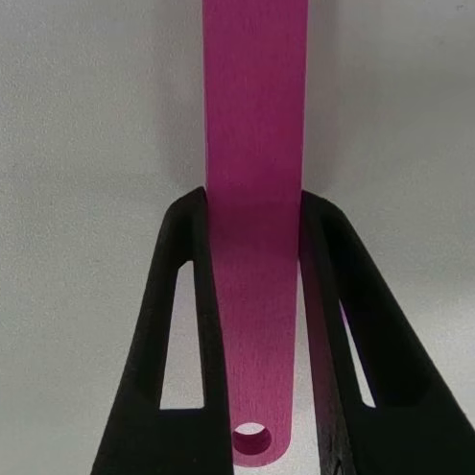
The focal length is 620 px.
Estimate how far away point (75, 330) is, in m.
0.143
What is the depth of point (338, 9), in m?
0.113
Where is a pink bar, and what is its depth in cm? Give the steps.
Position in the image: (254, 69)
Edges: (205, 182), (301, 182)
Size in the image = 301 - 205 = 96 px
Physical size ≈ 1.7 cm
Depth = focal length * physical size / size in the image = 620 * 1.7 / 96 = 11.0 cm
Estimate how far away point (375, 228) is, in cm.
13.1
